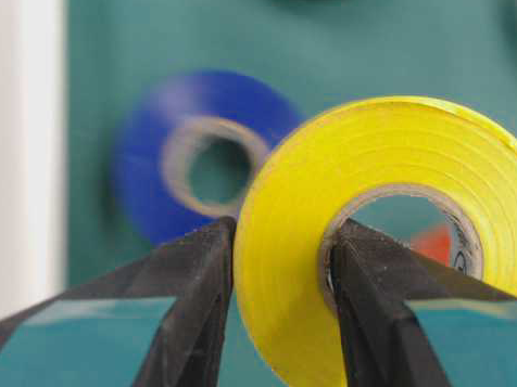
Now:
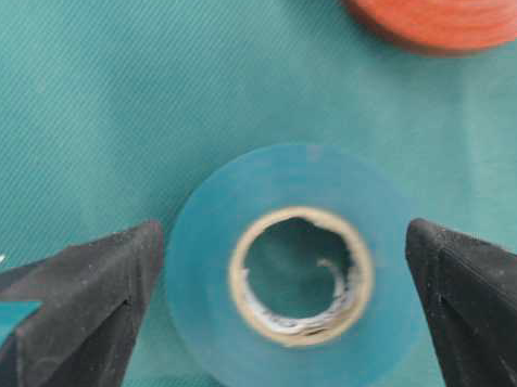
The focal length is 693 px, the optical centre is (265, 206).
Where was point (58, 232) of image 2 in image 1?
out of view
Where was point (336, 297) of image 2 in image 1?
out of view
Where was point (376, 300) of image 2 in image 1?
out of view
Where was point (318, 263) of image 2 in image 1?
out of view
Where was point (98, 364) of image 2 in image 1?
on the gripper
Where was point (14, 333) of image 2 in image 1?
on the gripper
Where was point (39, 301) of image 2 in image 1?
on the gripper
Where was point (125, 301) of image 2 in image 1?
on the gripper
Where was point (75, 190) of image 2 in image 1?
out of view
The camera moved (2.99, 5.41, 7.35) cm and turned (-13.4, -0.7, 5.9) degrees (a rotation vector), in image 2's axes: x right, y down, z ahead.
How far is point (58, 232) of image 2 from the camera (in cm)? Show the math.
Same point in image 1: out of view, so can't triangulate
Estimated depth ≈ 20.0 cm
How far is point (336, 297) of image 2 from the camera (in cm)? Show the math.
Same point in image 1: out of view, so can't triangulate
Estimated depth ≈ 19.7 cm
